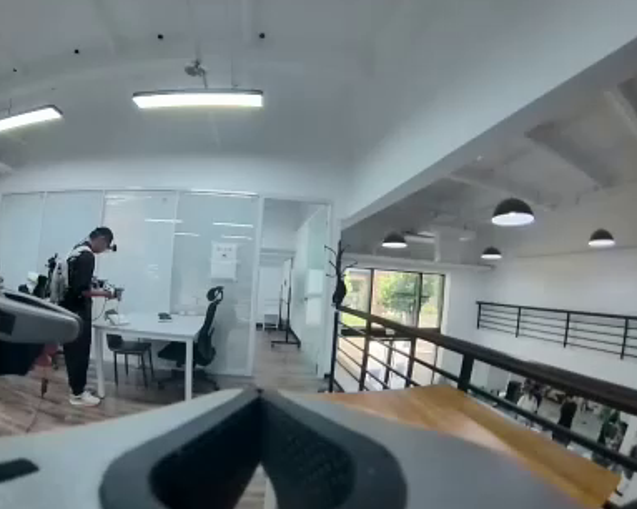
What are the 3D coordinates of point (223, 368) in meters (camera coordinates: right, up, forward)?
(-1.169, -1.460, 2.849)

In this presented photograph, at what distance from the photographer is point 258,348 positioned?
4.120 meters

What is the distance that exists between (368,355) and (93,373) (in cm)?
314.1

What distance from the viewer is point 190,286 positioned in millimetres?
2834

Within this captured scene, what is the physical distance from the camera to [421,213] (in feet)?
20.560

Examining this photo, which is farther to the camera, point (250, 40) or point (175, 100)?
point (250, 40)

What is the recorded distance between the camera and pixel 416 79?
1.854 metres

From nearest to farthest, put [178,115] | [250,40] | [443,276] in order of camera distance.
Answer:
[250,40] < [178,115] < [443,276]

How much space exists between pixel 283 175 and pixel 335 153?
0.818m

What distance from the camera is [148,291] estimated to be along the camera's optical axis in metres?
2.652

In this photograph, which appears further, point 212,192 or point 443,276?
point 443,276

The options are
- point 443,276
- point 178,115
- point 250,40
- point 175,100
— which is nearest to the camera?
point 175,100

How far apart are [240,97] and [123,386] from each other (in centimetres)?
315.5

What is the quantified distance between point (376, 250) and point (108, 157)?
5.828 meters

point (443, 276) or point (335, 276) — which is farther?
point (443, 276)

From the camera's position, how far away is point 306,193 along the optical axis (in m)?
3.315

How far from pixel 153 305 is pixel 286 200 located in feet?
7.236

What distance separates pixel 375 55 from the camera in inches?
92.25

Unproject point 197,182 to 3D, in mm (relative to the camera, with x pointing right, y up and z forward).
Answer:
(-1529, 959, 2930)

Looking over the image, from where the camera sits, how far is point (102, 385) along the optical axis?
168.2cm

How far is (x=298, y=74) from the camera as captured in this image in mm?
2564

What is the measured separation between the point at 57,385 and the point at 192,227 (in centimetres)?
244.5

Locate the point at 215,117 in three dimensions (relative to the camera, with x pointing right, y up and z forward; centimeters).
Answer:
(-125.5, 179.5, 284.2)
